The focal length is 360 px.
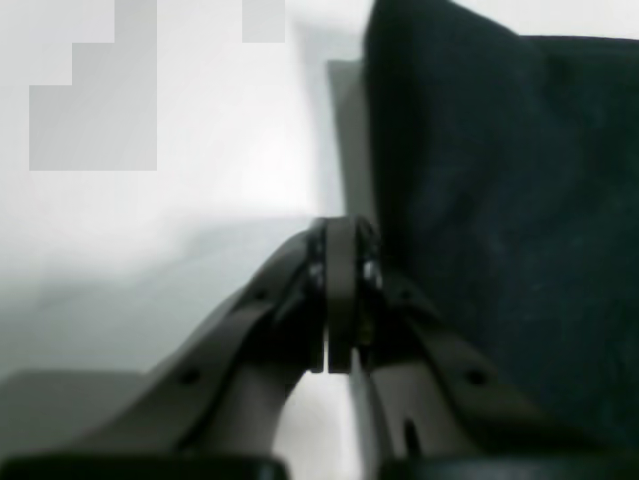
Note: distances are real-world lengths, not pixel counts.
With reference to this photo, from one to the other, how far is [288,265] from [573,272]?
0.11 m

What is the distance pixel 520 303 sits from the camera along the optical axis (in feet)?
0.41

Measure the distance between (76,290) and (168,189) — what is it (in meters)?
0.04

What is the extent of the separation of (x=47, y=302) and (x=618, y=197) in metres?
0.21

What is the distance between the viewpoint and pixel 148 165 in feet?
0.37

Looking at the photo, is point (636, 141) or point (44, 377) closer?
point (44, 377)

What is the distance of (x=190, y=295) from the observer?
4.40 inches

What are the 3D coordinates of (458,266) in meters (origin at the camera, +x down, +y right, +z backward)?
(0.009, 0.046, -0.118)

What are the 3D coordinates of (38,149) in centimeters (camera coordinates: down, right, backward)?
(-2.6, -8.1, -10.8)

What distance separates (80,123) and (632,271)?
21.3 centimetres

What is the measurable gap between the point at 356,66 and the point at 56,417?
144 mm

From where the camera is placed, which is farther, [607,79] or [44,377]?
[607,79]

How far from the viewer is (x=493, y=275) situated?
122 mm

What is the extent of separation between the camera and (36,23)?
0.365 ft

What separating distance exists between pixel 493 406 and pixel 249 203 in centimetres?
8.9

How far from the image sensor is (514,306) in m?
0.12

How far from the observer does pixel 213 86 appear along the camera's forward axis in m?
0.12

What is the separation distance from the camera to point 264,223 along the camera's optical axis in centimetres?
11.8

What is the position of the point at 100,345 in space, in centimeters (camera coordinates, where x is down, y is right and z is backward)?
(3.0, -6.3, -10.6)

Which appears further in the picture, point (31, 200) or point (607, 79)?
point (607, 79)

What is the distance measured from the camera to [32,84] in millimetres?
109
